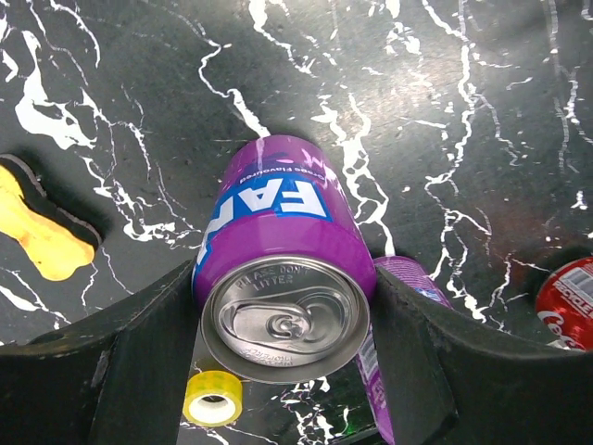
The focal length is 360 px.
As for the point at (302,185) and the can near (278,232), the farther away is the point at (302,185).
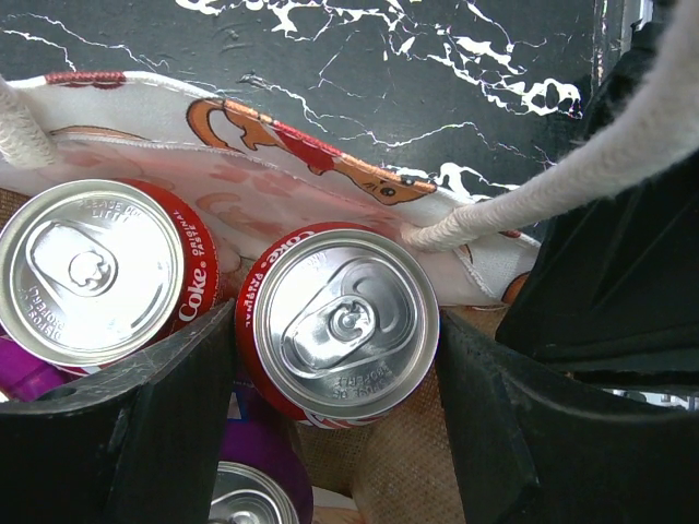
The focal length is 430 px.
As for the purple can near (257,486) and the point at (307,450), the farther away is the point at (307,450).
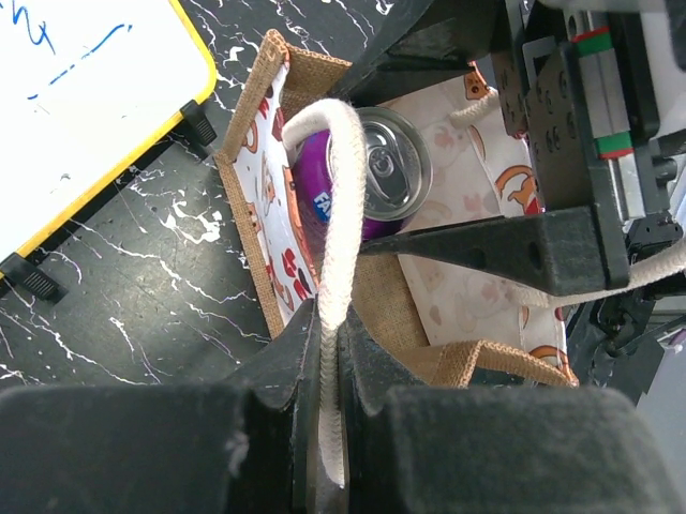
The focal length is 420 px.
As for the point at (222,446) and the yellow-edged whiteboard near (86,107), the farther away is the yellow-edged whiteboard near (86,107).
